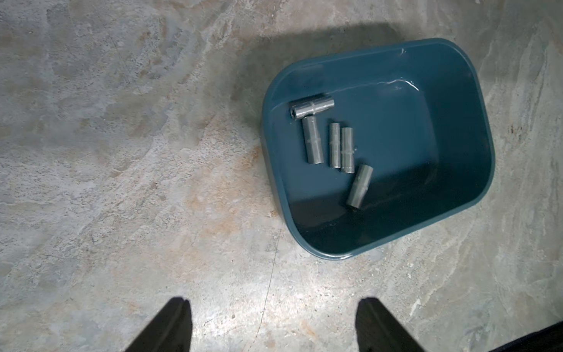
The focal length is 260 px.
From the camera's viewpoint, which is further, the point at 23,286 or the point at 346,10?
the point at 346,10

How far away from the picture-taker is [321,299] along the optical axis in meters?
0.290

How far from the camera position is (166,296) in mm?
242

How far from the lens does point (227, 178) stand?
26.1 centimetres

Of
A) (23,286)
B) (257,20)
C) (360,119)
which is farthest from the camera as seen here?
(360,119)

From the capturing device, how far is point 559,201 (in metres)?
0.409

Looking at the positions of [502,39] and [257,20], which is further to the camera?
[502,39]

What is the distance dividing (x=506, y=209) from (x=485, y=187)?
151 mm

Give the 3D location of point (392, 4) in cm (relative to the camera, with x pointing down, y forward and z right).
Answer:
(-20.7, 32.8, 14.2)

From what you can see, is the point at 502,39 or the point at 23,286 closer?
the point at 23,286

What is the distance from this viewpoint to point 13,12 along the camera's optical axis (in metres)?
0.208

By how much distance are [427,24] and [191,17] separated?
304 mm

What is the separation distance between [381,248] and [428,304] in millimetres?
94

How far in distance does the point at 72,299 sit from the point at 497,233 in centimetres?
49.9

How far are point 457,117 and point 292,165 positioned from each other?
0.203 meters

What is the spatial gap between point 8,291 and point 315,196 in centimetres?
27.9

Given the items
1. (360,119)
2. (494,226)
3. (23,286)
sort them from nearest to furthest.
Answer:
(23,286) < (360,119) < (494,226)

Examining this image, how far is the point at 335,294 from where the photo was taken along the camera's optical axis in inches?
11.62

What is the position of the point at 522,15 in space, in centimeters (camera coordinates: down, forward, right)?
(-23.2, 40.0, 37.1)

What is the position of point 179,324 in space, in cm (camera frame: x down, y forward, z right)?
(4.5, 8.5, -3.3)

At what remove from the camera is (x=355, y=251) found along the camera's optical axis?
22.7 centimetres

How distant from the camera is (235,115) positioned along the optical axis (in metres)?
0.264

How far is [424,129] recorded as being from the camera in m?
0.335
